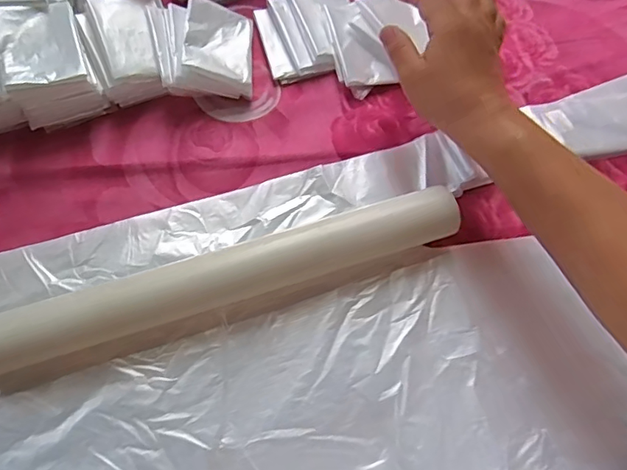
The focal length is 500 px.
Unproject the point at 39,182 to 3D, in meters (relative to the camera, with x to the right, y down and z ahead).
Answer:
(-0.226, -0.043, 0.377)

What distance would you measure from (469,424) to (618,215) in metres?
0.16

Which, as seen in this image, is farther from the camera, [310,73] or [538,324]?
[310,73]

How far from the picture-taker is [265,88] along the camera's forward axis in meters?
0.44

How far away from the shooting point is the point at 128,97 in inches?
15.78

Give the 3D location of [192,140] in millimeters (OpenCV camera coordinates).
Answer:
(-105, -81, 412)

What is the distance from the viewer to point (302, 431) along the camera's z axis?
34.5 cm

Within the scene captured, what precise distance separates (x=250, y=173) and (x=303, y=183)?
46mm

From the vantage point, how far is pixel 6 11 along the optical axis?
1.204ft

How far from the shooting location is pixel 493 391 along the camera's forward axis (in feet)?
1.22

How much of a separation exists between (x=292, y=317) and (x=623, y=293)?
20.2 cm

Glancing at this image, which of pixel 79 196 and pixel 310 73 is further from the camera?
pixel 310 73

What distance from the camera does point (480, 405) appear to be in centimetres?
36.6

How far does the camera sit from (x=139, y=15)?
0.41 m

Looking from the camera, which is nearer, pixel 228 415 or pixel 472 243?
pixel 228 415

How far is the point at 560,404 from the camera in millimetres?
377

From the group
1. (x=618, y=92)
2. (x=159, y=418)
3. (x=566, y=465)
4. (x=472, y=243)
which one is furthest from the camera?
(x=618, y=92)

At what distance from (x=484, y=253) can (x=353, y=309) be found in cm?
11.4

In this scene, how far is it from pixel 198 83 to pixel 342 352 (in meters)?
0.24

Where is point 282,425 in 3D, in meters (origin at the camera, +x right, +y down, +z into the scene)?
(-0.023, 0.130, 0.343)

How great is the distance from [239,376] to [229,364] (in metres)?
0.01

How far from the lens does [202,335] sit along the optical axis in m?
0.35

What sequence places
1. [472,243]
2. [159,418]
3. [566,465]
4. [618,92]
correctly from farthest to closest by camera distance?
1. [618,92]
2. [472,243]
3. [566,465]
4. [159,418]
